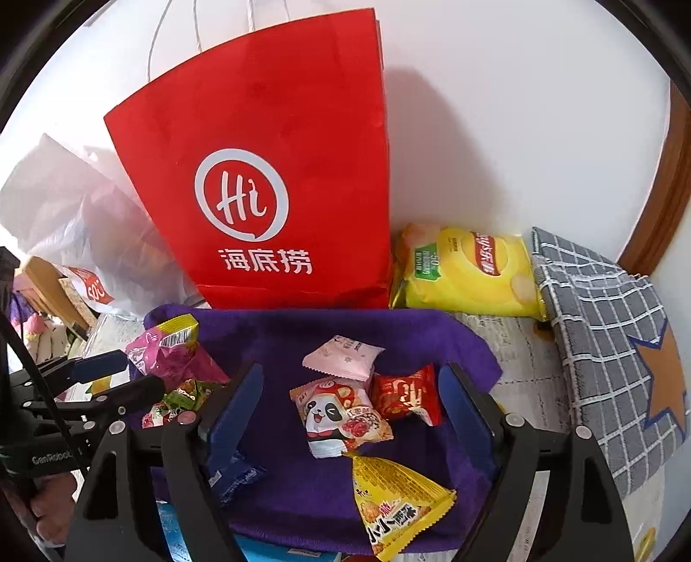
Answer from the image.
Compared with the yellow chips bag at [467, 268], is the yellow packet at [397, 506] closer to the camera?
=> Yes.
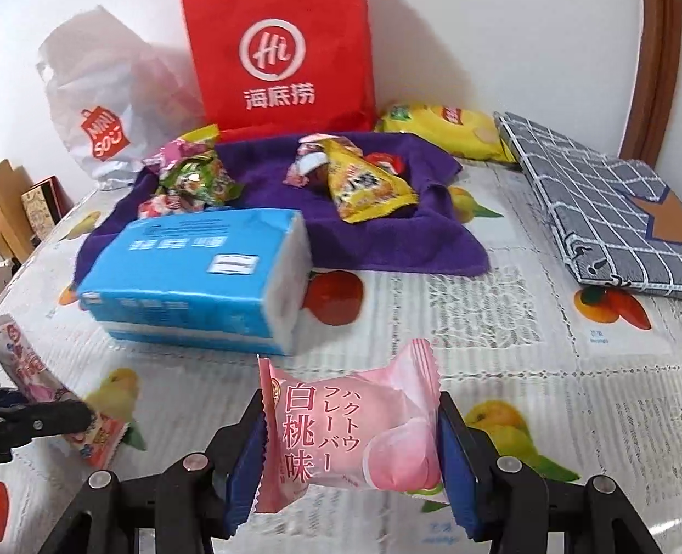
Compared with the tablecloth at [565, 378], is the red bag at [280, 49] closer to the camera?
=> No.
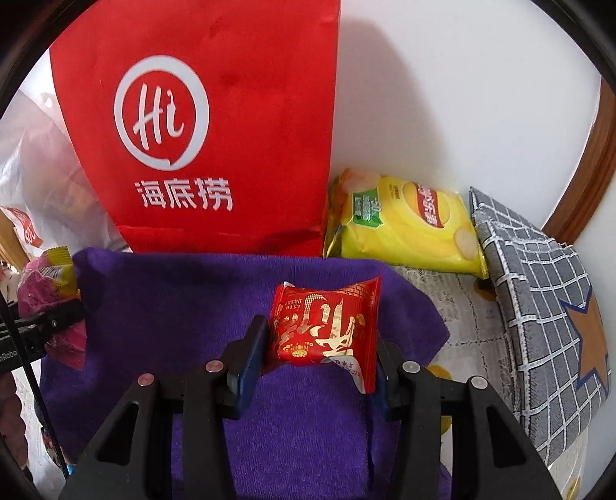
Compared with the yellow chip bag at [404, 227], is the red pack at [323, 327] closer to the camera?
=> Yes.
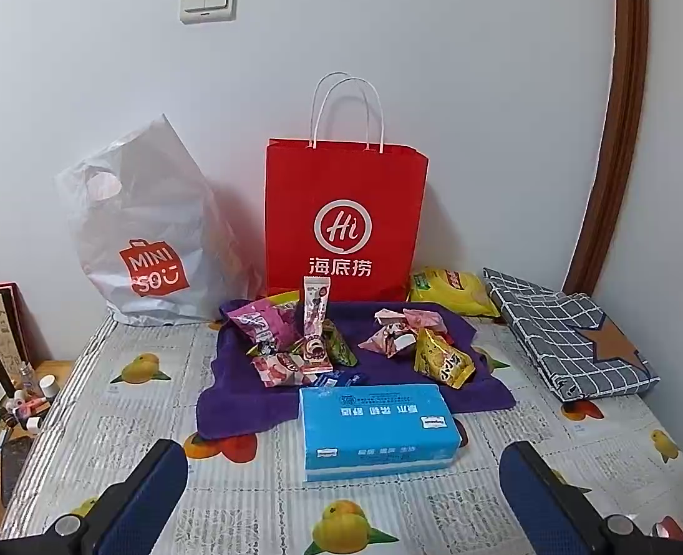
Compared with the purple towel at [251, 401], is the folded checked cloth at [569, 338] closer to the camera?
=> No.
